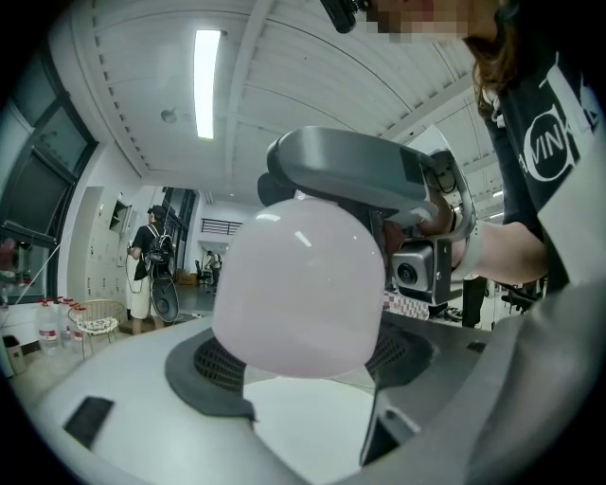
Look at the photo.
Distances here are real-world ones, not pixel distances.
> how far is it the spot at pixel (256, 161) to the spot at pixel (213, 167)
0.85 meters
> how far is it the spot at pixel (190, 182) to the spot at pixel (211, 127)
1.71 meters
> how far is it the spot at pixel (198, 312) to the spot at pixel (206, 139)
2.86 meters
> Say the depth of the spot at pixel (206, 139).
1.62 meters
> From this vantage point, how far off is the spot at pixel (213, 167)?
2.22 meters
